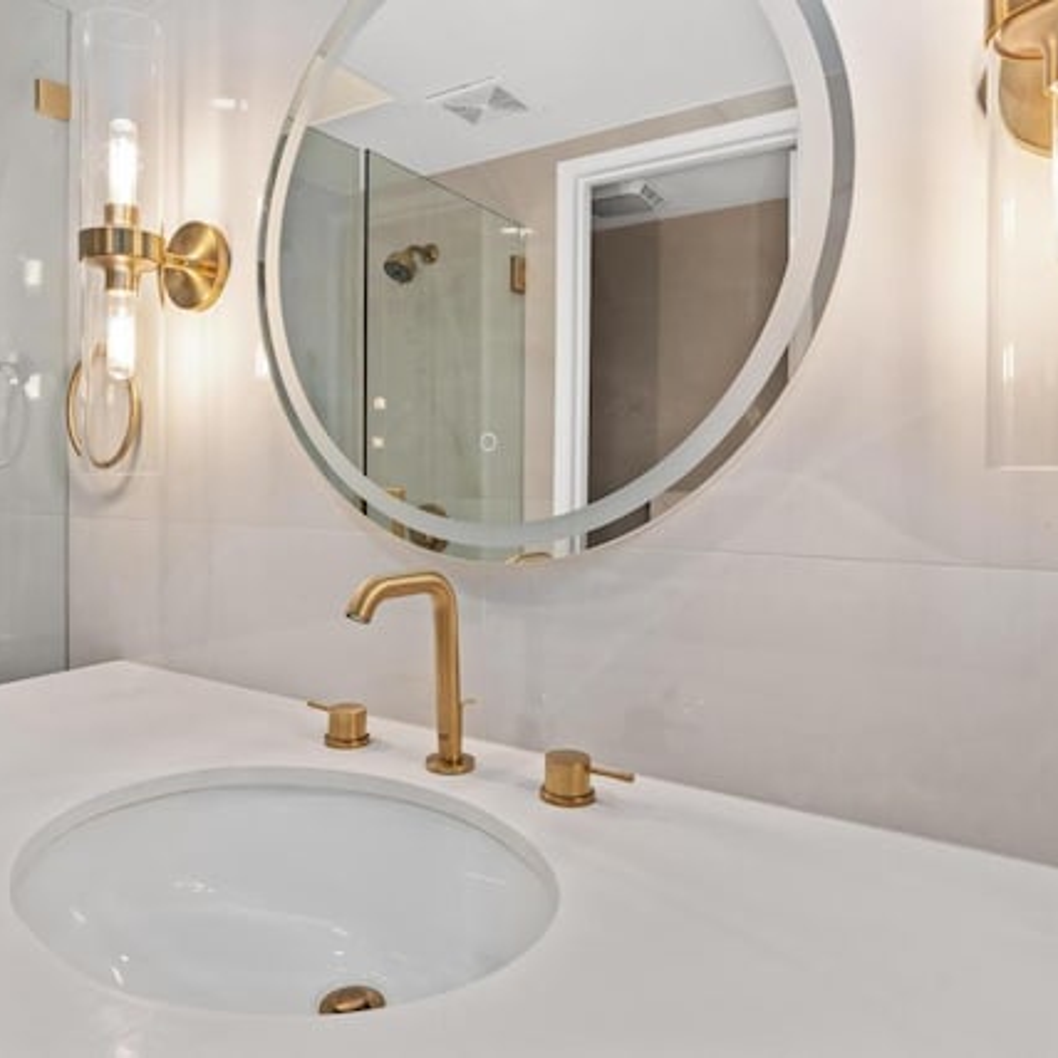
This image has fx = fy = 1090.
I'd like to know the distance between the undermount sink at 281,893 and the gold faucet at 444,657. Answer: 23.9cm.
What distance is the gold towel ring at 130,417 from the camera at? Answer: 128.7cm.
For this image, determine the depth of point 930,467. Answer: 78.5cm.
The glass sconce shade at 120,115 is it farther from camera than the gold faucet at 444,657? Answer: Yes.
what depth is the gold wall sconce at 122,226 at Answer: 118.0cm.
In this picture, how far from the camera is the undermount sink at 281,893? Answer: 91.1cm.
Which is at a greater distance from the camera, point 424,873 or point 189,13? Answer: Point 189,13.
